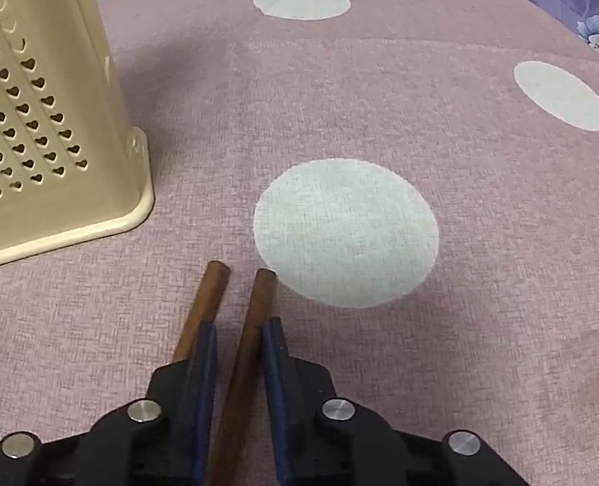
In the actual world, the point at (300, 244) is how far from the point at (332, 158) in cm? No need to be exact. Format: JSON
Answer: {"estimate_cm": 5}
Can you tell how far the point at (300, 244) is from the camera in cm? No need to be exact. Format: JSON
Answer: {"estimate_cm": 15}
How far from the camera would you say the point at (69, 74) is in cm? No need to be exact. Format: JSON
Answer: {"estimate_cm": 10}
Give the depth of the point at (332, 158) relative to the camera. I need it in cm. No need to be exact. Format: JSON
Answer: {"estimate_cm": 17}
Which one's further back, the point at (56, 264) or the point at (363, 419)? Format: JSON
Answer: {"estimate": "point at (56, 264)"}
